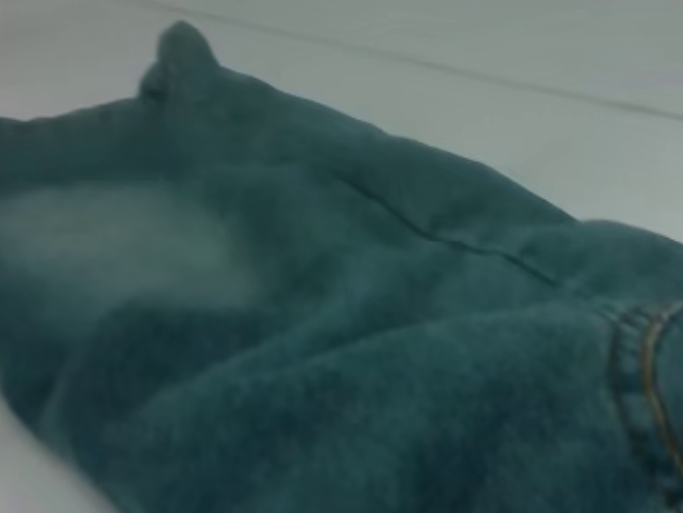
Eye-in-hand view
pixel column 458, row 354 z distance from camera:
0.270 m
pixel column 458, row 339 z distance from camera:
0.274 m
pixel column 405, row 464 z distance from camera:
0.252 m
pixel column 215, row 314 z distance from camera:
0.332 m
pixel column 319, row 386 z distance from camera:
0.273 m
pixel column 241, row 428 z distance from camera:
0.272 m
